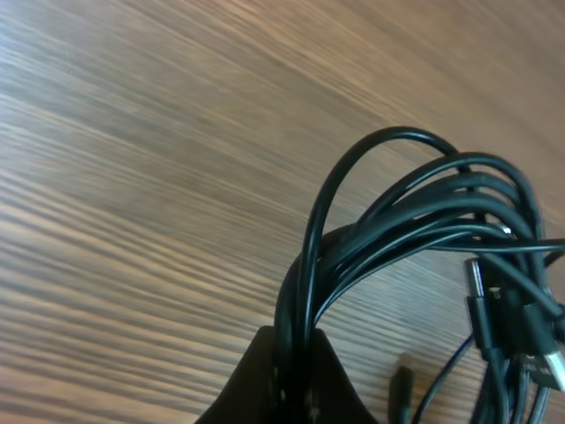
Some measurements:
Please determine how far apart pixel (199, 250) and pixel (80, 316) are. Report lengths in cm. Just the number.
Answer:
7.1
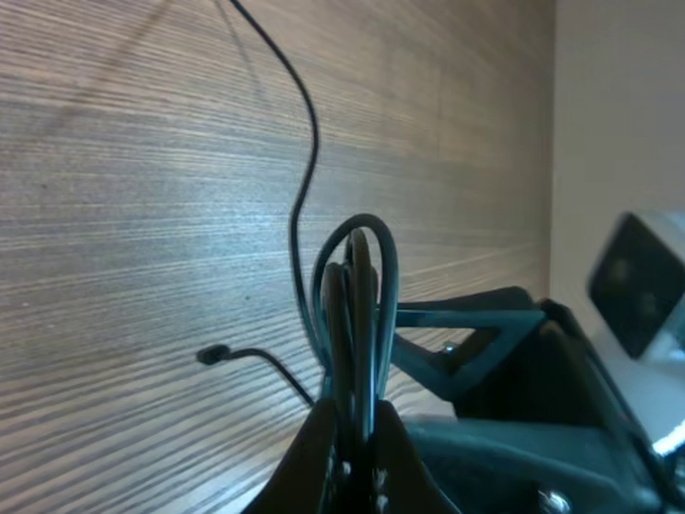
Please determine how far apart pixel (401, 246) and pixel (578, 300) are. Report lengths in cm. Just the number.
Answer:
57.3
